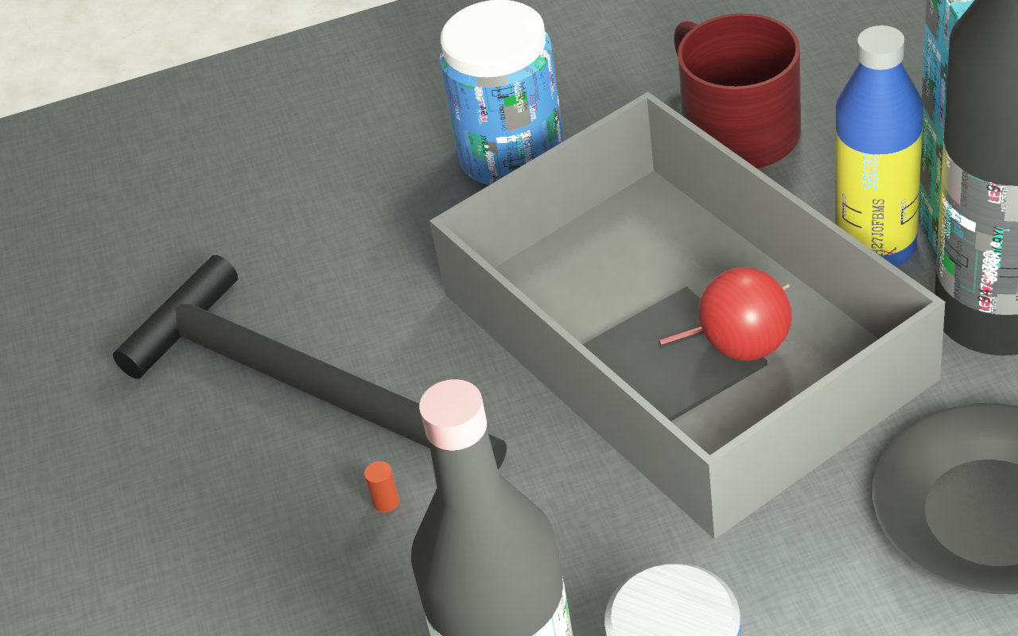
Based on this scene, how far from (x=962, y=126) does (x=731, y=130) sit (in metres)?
0.28

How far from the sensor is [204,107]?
1547 mm

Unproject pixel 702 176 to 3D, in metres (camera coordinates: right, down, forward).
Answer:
(0.142, -0.104, 1.359)

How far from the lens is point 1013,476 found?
117.4 centimetres

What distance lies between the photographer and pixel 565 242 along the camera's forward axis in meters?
1.38

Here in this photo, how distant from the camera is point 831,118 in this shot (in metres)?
1.44

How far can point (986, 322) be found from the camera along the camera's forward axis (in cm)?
123.1

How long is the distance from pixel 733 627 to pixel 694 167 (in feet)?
1.50

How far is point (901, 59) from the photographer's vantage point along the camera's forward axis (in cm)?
120.8

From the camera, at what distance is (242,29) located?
2.73m

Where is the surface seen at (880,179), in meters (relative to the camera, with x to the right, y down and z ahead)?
(0.252, -0.094, 1.256)

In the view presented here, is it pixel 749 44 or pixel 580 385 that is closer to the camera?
pixel 580 385

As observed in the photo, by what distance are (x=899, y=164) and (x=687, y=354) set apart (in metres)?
0.19

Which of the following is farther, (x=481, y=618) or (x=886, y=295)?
(x=886, y=295)

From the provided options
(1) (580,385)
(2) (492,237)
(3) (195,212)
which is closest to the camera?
(1) (580,385)

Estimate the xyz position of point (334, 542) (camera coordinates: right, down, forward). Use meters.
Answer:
(-0.114, 0.147, 1.210)

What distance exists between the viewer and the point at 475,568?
923 mm

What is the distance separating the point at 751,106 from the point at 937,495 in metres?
0.34

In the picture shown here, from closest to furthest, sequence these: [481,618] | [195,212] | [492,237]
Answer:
[481,618] → [492,237] → [195,212]

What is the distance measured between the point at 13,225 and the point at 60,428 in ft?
0.77

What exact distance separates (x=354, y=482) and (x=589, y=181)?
301mm

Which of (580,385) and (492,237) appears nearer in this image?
(580,385)

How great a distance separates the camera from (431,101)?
1.51m
